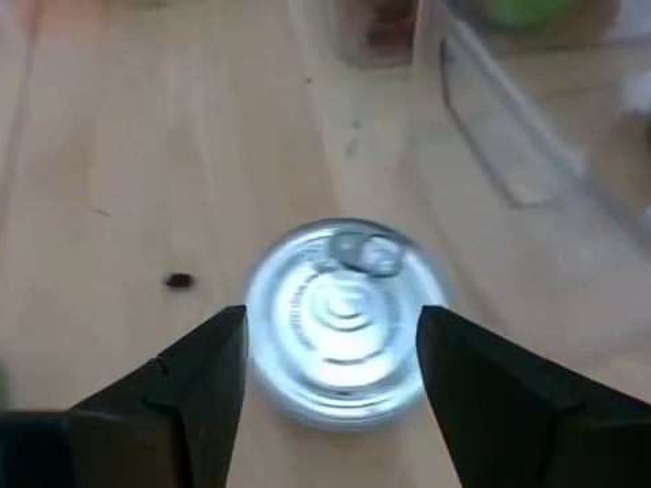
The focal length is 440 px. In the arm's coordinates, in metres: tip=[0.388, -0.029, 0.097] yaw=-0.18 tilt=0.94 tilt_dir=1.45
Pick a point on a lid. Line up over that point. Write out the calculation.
Lid: pixel (347, 319)
Going straight down, the gripper lands at: (331, 382)
Offset right in the picture ≈ 0.008 m
Offset up in the picture ≈ 0.024 m
Picture right, in the arm's axes = (cos(yaw), sin(yaw)) = (cos(-0.18), sin(-0.18)) = (0.984, -0.179)
Picture up, in the arm's axes = (-sin(yaw), cos(yaw)) = (0.179, 0.984)
Move = offset right × picture right + offset up × picture up = 0.008 × (0.984, -0.179) + 0.024 × (0.179, 0.984) = (0.012, 0.022) m
New position = tip + move = (0.388, -0.029) + (0.012, 0.022) = (0.400, -0.007) m
Distance to move = √(0.012² + 0.022²) = 0.025 m
Lined up before the move (within 0.02 m)? 0.025 ≥ 0.02, so no
